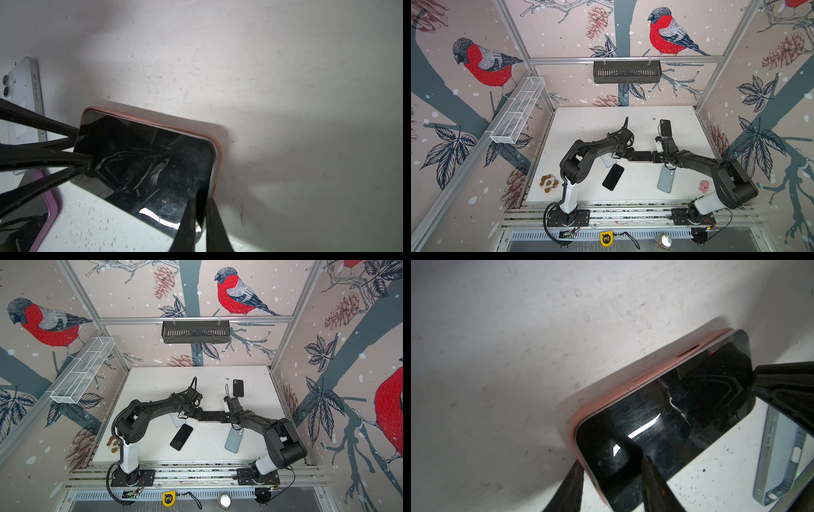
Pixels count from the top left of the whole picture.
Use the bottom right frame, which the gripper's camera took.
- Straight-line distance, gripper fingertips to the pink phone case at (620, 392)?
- 4.7 cm
